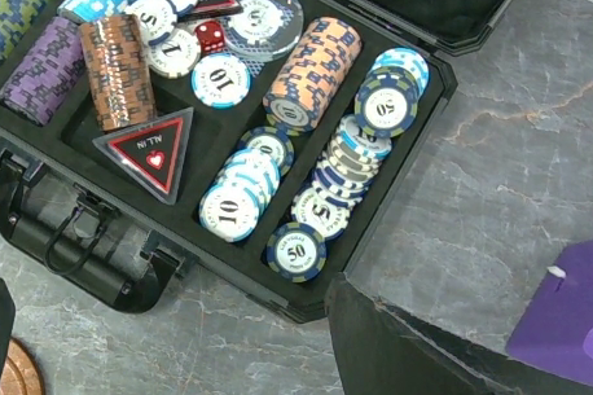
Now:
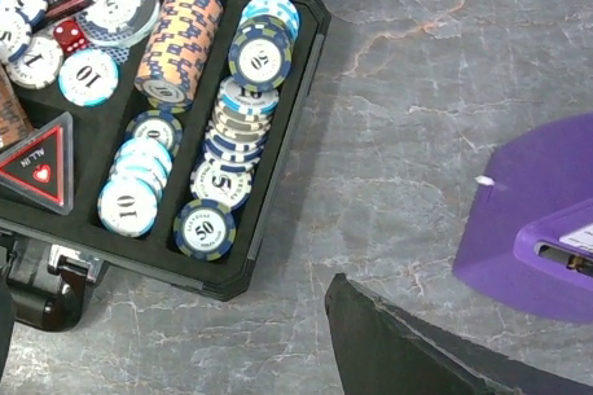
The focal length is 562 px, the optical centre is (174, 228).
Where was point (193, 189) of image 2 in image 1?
[293, 211]
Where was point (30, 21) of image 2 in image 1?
[177, 12]
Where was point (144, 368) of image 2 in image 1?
[199, 367]
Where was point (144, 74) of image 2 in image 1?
[278, 92]
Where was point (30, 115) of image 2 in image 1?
[157, 102]
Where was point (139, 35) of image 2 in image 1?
[277, 54]
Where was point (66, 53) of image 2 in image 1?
[204, 52]
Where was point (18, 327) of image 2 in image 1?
[86, 299]
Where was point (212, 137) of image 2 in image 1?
[324, 168]
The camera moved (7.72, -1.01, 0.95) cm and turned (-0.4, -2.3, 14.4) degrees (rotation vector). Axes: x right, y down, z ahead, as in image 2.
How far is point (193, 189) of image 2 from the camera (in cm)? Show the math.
In image 1: (293, 211)
Lens distortion: small
With the camera's turn undone = (293, 211) rotated by (0.4, 2.3, -14.4) degrees = (308, 175)
Shift in x = 308 - 193 = 115 px
Pixels from centre = 308 - 174 = 134 px
Depth = (focal length * move right - pixels from centre * move ahead) / shift = (562 * 7.72 - 134 * 0.95) / 115 = (4338.64 - 127.3) / 115 = 4211.34 / 115 = 36.6 cm
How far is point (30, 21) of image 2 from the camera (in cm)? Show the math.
In image 1: (177, 12)
Lens distortion: small
With the camera's turn undone = (177, 12) rotated by (0.4, 2.3, -14.4) degrees = (145, 11)
Shift in x = 145 - 30 = 115 px
Pixels from centre = 145 - 174 = -29 px
Depth = (focal length * move right - pixels from centre * move ahead) / shift = (562 * 7.72 - (-29) * 0.95) / 115 = (4338.64 - (-27.55)) / 115 = 4366.19 / 115 = 38.0 cm
